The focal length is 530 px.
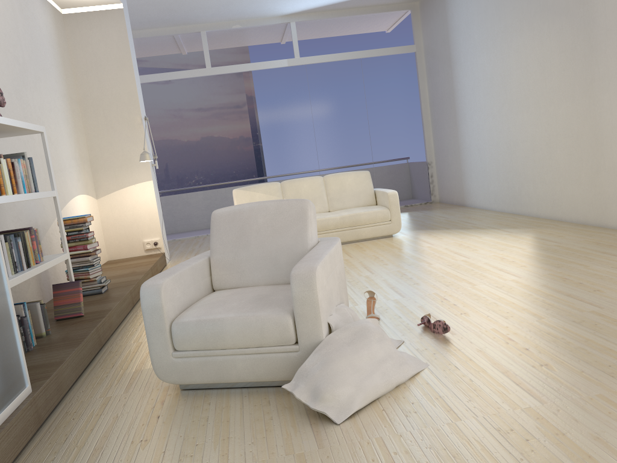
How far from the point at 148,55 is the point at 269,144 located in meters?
3.21

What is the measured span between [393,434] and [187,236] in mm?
8043

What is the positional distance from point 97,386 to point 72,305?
1.16 meters

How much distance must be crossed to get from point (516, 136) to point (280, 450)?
594 centimetres

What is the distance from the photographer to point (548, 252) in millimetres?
4655

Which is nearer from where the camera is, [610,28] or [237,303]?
[237,303]

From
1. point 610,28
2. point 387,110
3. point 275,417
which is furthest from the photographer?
point 387,110

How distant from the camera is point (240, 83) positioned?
52.6 ft

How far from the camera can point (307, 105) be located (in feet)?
31.0

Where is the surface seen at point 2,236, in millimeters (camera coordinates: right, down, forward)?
(-1751, 29, 3054)

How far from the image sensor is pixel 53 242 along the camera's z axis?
4.96 meters

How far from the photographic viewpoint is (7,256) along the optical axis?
10.1 feet

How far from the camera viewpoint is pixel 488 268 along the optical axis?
14.4 feet

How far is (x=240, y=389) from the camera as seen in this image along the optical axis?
2628 mm

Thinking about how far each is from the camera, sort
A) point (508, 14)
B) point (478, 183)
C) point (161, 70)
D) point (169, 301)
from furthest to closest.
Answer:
point (161, 70)
point (478, 183)
point (508, 14)
point (169, 301)

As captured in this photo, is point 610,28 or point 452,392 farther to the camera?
point 610,28

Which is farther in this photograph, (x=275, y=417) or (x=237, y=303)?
(x=237, y=303)

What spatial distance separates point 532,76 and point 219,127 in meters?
10.6

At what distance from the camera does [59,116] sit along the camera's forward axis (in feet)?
18.7

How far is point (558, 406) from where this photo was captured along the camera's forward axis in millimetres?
2061

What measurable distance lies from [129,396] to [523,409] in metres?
1.87

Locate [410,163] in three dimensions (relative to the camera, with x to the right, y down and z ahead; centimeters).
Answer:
(187, -124, 980)

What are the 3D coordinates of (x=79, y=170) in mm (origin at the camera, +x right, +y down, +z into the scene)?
(-2620, -692, 6106)
